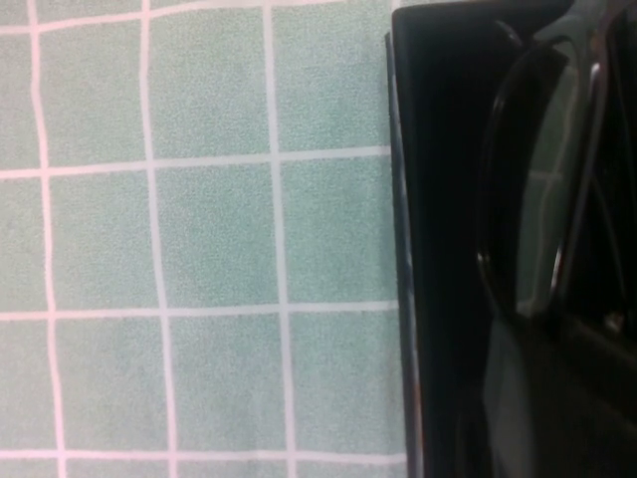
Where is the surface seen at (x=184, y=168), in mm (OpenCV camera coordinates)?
(-45, -29, 207)

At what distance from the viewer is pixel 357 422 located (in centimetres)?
20.3

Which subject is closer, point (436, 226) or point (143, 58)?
point (436, 226)

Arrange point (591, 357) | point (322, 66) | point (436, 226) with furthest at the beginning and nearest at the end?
point (322, 66) → point (436, 226) → point (591, 357)

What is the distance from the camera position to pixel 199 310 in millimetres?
209

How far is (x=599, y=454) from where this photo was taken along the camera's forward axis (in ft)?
0.244

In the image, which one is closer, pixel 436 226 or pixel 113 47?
pixel 436 226

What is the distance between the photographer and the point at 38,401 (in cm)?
21.7

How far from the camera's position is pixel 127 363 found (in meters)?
0.212

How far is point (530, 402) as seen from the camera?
0.087 metres

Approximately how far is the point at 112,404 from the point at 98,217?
6.6 centimetres

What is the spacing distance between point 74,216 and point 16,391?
66 millimetres

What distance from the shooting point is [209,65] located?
0.205 meters

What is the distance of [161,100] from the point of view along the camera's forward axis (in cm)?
20.7

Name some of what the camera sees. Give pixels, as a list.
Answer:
- case wall (403, 250)

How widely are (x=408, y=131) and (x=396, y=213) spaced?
0.037m

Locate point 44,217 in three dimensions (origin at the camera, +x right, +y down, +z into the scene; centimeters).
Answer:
(-9.6, -1.2, 21.4)

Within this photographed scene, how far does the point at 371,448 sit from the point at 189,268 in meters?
0.087
